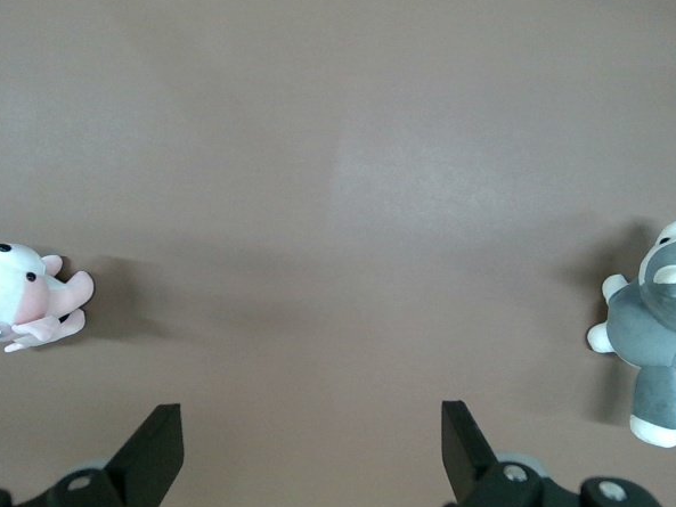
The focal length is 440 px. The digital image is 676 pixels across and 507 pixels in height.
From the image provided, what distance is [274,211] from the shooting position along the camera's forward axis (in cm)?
61.9

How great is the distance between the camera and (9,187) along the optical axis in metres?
0.62

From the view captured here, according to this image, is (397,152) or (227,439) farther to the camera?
(227,439)

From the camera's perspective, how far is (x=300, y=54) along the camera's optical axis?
0.60 m

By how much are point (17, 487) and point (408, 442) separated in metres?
0.59

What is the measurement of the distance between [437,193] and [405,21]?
237 mm

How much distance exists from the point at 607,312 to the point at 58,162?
2.640 ft

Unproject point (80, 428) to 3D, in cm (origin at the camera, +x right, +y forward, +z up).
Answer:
(-38.3, 65.5, -26.1)

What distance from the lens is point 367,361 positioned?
63.5cm

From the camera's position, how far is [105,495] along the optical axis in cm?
10.0

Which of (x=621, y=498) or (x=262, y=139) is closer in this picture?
(x=621, y=498)

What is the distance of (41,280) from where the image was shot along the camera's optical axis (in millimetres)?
526

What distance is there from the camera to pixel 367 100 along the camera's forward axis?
60.2 cm

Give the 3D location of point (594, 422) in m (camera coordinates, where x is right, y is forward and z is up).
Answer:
(0.372, 0.633, -0.245)

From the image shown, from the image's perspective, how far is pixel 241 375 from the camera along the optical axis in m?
0.64

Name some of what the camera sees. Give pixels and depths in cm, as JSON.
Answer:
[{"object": "small pale pink-and-white plush animal", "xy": [21, 293], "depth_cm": 49.7}, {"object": "grey-and-white plush husky", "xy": [651, 316], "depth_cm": 52.8}]

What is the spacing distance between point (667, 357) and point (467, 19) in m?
0.50
